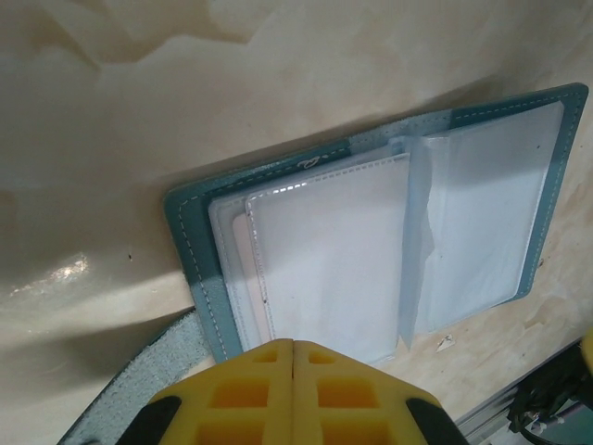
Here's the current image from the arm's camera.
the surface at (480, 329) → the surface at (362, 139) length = 172 mm
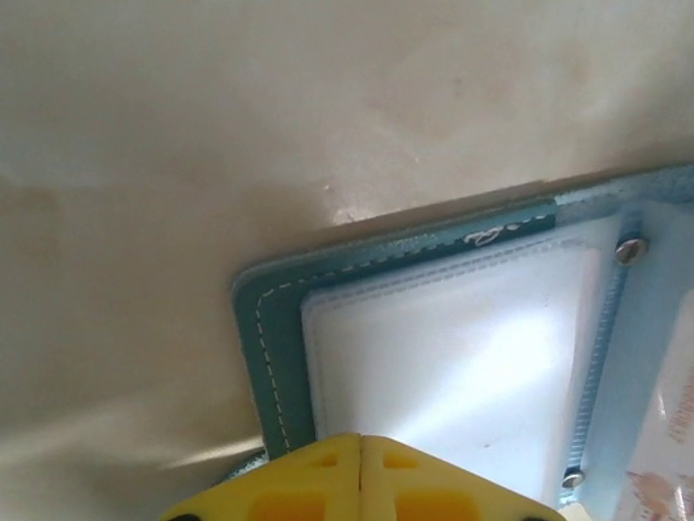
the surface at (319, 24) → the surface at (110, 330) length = 52 mm
